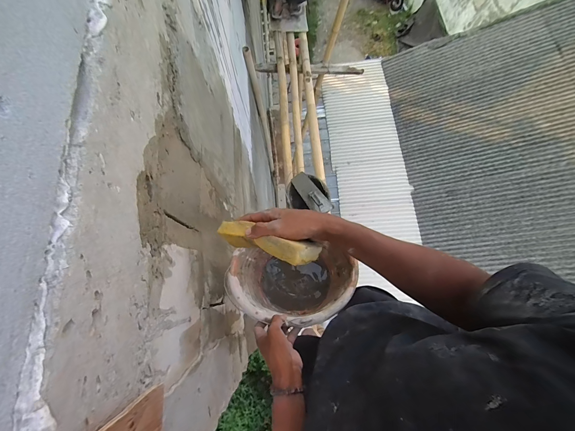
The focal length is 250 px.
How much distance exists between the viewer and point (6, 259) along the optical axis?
16.3 centimetres

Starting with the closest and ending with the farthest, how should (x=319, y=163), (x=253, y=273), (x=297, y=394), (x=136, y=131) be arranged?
(x=136, y=131) < (x=297, y=394) < (x=253, y=273) < (x=319, y=163)

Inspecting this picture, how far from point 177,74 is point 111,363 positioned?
499 mm

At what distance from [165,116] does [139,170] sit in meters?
0.156

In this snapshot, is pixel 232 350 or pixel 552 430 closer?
pixel 552 430

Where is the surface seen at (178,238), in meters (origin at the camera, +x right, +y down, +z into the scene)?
(-0.192, 0.041, 0.446)

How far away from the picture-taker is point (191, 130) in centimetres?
55.1

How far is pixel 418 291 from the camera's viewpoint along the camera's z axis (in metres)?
0.389

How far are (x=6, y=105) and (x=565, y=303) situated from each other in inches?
18.79

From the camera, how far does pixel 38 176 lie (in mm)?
189

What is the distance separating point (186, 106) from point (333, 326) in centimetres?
53.8

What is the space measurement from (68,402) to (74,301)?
2.84 inches

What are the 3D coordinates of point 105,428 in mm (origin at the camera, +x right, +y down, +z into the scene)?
(-147, 173, 205)

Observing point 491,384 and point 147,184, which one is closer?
point 491,384

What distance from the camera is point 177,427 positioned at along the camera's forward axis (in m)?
0.362

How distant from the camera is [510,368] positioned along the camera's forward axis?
188 millimetres

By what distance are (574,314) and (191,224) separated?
1.790 ft

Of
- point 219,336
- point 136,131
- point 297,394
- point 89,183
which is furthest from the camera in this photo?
point 219,336

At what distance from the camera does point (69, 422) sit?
0.186 metres

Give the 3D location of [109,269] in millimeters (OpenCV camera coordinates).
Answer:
(-176, 53, 248)

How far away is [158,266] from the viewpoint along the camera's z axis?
0.365 meters

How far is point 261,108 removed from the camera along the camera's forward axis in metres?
2.320

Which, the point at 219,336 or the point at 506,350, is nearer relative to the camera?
the point at 506,350
